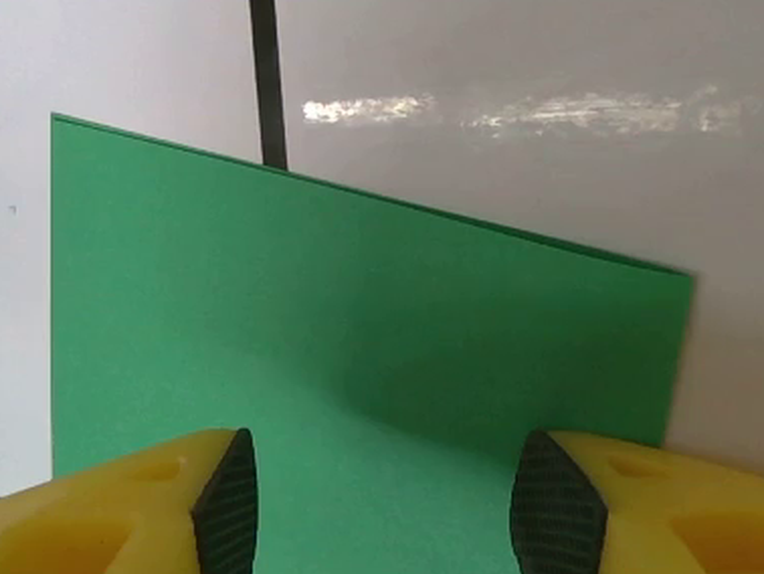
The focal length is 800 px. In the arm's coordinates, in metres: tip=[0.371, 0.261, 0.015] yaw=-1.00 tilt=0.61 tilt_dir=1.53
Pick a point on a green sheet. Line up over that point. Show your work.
Green sheet: pixel (389, 340)
Going straight down, the gripper lands at: (424, 444)
Error right in the picture ≈ -0.005 m
Error up in the picture ≈ 0.013 m
Picture right, in the arm's axes = (cos(yaw), sin(yaw)) = (cos(-1.00), sin(-1.00)) = (0.540, -0.841)
Picture up, in the arm's axes = (-sin(yaw), cos(yaw)) = (0.841, 0.540)
Move = error right * picture right + error up * picture up = -0.005 * (0.540, -0.841) + 0.013 * (0.841, 0.540) = (0.008, 0.011) m
Goal = tip + move = (0.371, 0.261) + (0.008, 0.011) = (0.379, 0.272) m
Length of the move = sqrt(0.008^2 + 0.011^2) = 0.014 m
Lined up to begin with (within 0.02 m)? 0.014 < 0.02, so yes
